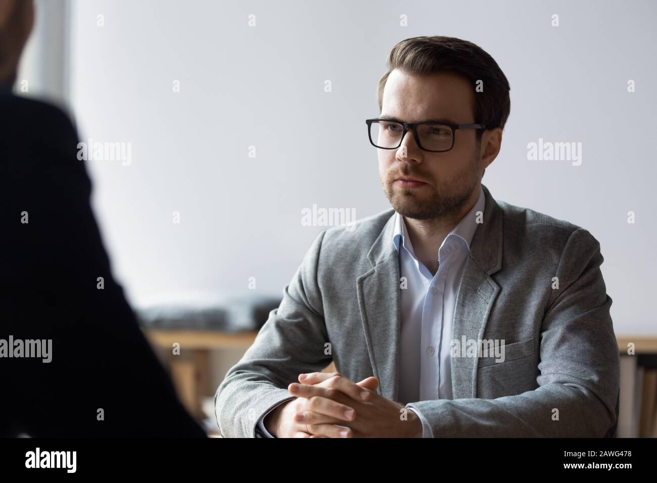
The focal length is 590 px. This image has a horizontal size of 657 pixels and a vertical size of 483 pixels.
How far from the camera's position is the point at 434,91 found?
1158mm

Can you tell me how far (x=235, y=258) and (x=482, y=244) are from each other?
984mm

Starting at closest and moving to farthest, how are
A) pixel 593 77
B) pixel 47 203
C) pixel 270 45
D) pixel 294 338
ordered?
pixel 47 203 → pixel 294 338 → pixel 593 77 → pixel 270 45

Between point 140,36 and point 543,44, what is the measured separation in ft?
4.24

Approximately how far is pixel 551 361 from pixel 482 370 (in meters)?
0.12

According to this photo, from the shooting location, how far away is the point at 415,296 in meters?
1.19

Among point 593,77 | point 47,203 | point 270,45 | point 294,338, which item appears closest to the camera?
point 47,203

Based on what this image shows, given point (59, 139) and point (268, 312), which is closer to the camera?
point (59, 139)

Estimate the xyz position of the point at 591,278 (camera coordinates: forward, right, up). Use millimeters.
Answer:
(1106, 492, -69)

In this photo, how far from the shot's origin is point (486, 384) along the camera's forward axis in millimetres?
1090

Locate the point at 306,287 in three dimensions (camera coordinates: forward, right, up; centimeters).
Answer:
(125, -5, -10)

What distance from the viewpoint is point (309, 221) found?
73.5 inches

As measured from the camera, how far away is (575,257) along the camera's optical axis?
3.64 feet

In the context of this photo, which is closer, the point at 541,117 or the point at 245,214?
the point at 541,117

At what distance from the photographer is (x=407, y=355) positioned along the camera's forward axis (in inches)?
46.0

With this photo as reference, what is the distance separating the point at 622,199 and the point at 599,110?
0.24 metres

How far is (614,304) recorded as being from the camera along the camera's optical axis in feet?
5.05

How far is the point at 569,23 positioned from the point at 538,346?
859mm

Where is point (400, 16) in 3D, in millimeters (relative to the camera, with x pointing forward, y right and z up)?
(1665, 201, 633)

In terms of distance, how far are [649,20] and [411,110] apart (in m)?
0.76

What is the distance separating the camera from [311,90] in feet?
5.94

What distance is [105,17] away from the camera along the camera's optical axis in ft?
6.68

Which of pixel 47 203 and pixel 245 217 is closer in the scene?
pixel 47 203
